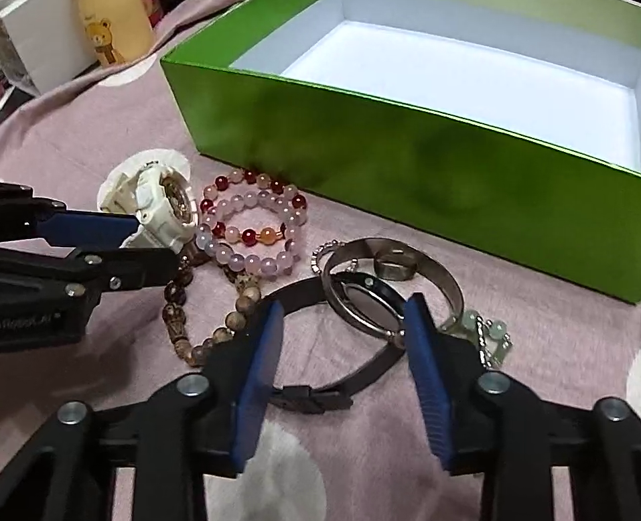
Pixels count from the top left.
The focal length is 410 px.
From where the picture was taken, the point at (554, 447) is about 2.6 inches away.
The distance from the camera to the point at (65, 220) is 6.9 inches.
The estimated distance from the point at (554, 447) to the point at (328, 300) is 4.6 inches.
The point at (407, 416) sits 6.0 inches from the camera.
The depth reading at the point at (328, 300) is 6.8 inches.
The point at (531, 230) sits 6.2 inches from the camera.
